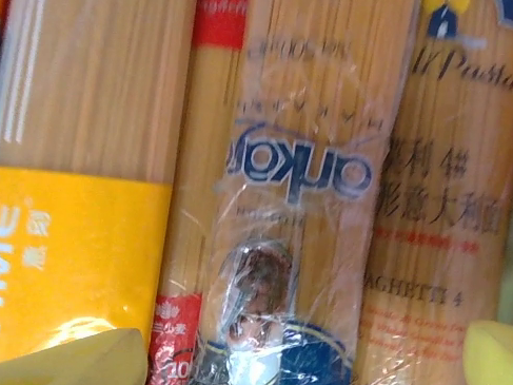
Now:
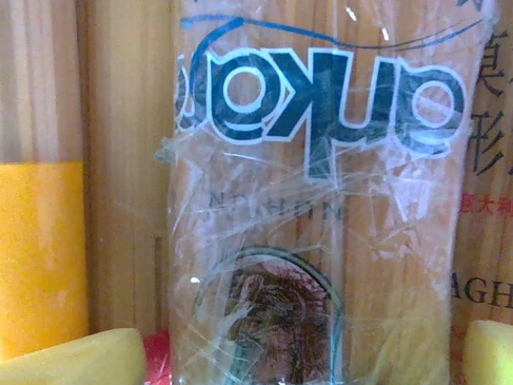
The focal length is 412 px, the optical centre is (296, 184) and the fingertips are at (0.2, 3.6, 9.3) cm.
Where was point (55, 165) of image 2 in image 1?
[160, 185]
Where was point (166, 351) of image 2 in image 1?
[198, 306]
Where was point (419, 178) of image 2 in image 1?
[343, 209]
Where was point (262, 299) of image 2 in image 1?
[257, 265]
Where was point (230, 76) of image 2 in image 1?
[255, 150]
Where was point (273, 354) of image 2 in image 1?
[258, 296]
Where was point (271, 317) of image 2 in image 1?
[260, 275]
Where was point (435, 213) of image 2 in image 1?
[351, 230]
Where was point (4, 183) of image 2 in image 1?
[134, 192]
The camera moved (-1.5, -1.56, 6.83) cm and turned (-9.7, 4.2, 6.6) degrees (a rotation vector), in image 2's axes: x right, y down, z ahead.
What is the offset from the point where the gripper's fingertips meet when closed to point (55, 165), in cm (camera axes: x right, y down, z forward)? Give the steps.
Same point in image 1: (160, 185)
Lens distortion: small
Corrected for the turn = (160, 185) rotated by (9.7, -4.2, -6.6) degrees = (121, 132)
Parallax in x = 121 - 55 = 66 px
Pixels from centre = 121 - 296 = -175 px
Depth = (focal length × move right - pixels from centre × move ahead) / parallax = (412 × (-1.5) - (-175) × 6.83) / 66 = (-618 - (-1195.25)) / 66 = 577.25 / 66 = 8.7 cm
Right of the camera = (x - centre x) × depth / focal length = (55 - 296) × 8.7 / 412 = -5.1 cm
Down from the camera = (y - centre y) × depth / focal length = (165 - 184) × 8.7 / 412 = -0.4 cm
Offset = (right, down, depth) - fingertips = (-5.1, -0.4, 8.7) - (0.2, 3.6, 9.3) = (-5.3, -4.0, -0.6) cm
Between the fingers? no
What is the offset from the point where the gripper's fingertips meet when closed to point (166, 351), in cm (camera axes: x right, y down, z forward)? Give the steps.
Same point in image 1: (198, 306)
Lens distortion: small
Corrected for the turn = (198, 306) rotated by (9.7, -4.2, -6.6) degrees = (180, 247)
Parallax in y = 247 - 351 = -104 px
Pixels from centre = 247 - 184 = 63 px
Depth = (focal length × move down - pixels from centre × move ahead) / parallax = (412 × (-1.56) - 63 × 6.83) / (-104) = (-642.72 - 430.29) / (-104) = -1073.01 / (-104) = 10.3 cm
Right of the camera = (x - centre x) × depth / focal length = (166 - 296) × 10.3 / 412 = -3.2 cm
Down from the camera = (y - centre y) × depth / focal length = (351 - 184) × 10.3 / 412 = 4.2 cm
Offset = (right, down, depth) - fingertips = (-3.2, 4.2, 10.3) - (0.2, 3.6, 9.3) = (-3.4, 0.6, 1.0) cm
Between the fingers? maybe
